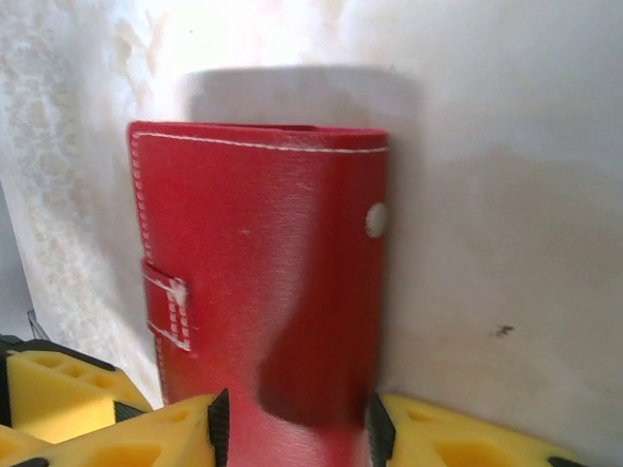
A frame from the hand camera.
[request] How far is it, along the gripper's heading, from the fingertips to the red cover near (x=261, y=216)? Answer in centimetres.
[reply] 0.9 cm
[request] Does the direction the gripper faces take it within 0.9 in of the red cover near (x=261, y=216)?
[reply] no
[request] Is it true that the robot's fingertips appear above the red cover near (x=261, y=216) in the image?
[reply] no
